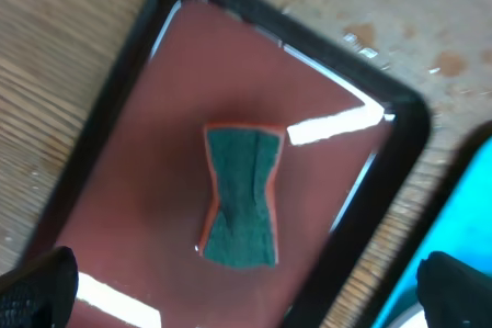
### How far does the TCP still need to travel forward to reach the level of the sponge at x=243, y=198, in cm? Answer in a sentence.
The fingertips would draw level with the sponge at x=243, y=198 after a forward move of 11.5 cm.

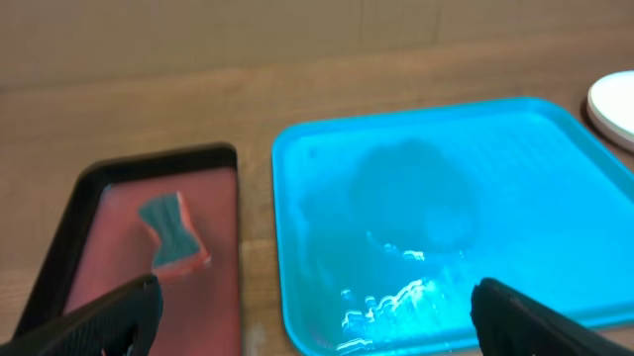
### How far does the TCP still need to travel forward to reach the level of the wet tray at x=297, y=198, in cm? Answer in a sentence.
The fingertips would draw level with the wet tray at x=297, y=198 after a forward move of 26.2 cm.

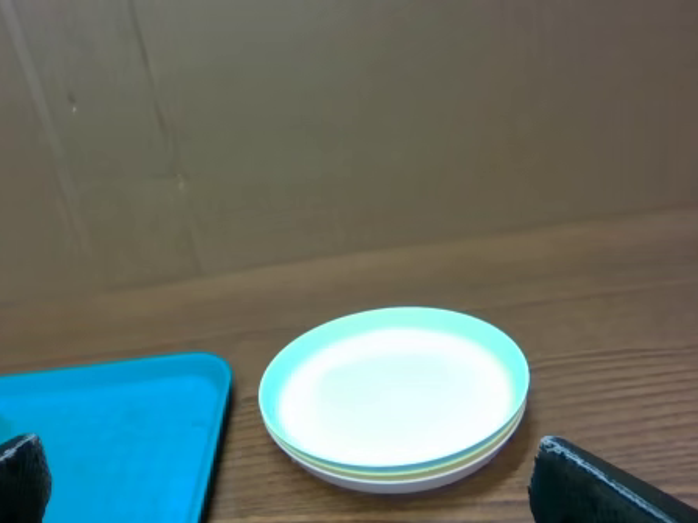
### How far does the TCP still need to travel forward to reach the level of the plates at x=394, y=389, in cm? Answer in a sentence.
The fingertips would draw level with the plates at x=394, y=389 after a forward move of 23.2 cm.

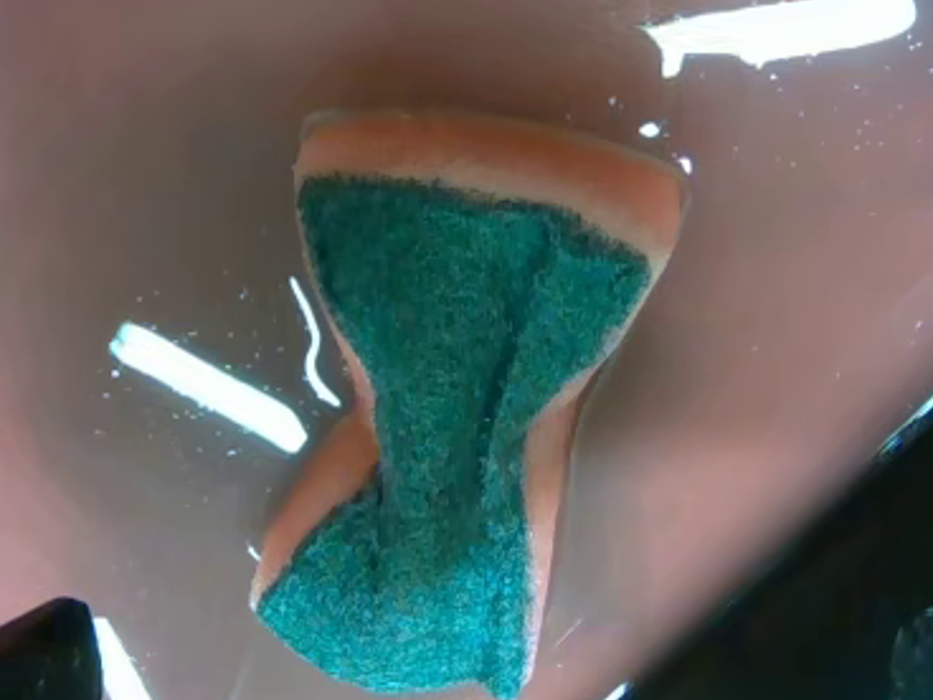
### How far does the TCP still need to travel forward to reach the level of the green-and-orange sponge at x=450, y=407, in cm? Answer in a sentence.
The fingertips would draw level with the green-and-orange sponge at x=450, y=407 after a forward move of 2.7 cm.

